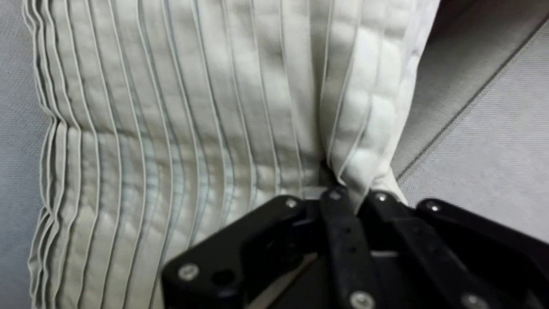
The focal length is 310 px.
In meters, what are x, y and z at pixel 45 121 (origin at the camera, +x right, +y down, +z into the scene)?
(-0.197, -0.029, 0.268)

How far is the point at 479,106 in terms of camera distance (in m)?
0.243

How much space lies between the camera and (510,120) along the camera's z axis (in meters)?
0.243

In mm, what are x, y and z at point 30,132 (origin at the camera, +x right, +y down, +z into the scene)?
(-210, -19, 269)

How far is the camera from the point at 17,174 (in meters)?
0.274

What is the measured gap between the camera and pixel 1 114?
260 mm

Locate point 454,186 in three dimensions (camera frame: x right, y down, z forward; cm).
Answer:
(14.3, 2.5, 25.3)

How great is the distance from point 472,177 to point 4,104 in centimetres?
38.5

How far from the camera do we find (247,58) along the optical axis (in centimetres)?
16.5

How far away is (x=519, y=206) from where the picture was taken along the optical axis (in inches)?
10.24

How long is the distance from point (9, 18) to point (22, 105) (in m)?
0.067

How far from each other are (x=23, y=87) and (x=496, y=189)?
0.395 metres

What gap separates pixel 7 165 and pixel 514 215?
43.2 cm

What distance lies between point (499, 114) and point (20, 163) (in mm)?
396

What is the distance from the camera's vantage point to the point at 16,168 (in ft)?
0.896

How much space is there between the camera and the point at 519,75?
23.7cm

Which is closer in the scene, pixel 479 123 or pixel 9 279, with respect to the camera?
pixel 479 123

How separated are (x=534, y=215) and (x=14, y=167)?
444mm

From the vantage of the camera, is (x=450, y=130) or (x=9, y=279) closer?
(x=450, y=130)

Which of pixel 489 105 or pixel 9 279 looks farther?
pixel 9 279

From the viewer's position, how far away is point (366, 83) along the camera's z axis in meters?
0.144
